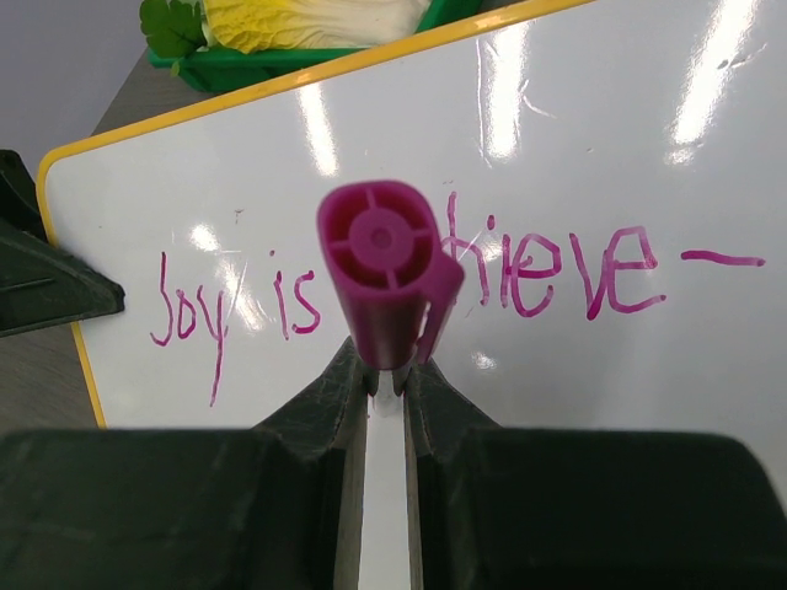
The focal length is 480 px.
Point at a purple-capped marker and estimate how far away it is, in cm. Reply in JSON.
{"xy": [389, 267], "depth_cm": 5.4}
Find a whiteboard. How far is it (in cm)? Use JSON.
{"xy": [616, 128], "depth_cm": 14.7}
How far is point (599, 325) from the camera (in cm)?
16.0
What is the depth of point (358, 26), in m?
0.38
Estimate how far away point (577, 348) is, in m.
0.16
